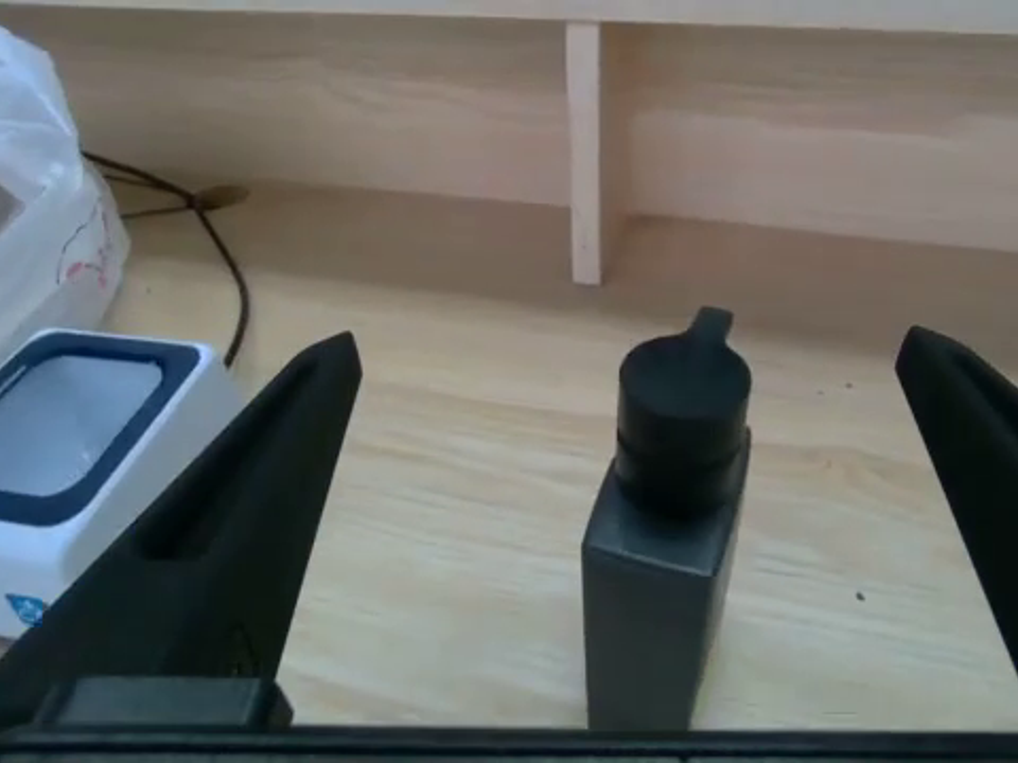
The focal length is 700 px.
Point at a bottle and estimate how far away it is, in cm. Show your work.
Pixel: (658, 547)
Edges: (593, 507), (737, 535)
Size in pixels = sqrt((737 - 593)^2 + (535 - 507)^2) = 147 px
True size ≈ 3.6 cm
Depth = focal length * true size / size in pixels = 700 * 3.6 / 147 = 17.1 cm
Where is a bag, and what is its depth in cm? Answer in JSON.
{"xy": [18, 240], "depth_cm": 35.4}
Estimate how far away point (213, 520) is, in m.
0.09
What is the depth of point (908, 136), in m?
0.42
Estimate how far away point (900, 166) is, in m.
0.43
